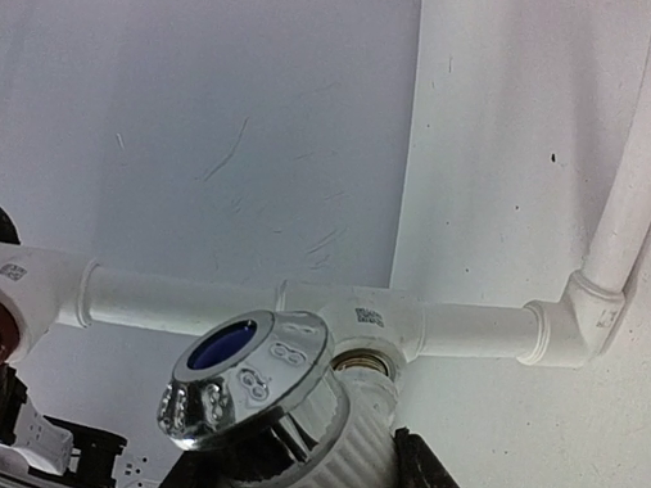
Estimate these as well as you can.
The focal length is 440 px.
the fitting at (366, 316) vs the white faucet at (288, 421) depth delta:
4 inches
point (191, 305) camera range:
7 inches
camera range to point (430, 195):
21 inches
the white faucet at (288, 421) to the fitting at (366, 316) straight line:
4 inches
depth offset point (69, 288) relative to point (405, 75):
-20 inches
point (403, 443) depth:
3 inches
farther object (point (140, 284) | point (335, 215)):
point (335, 215)
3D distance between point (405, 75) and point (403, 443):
26 inches
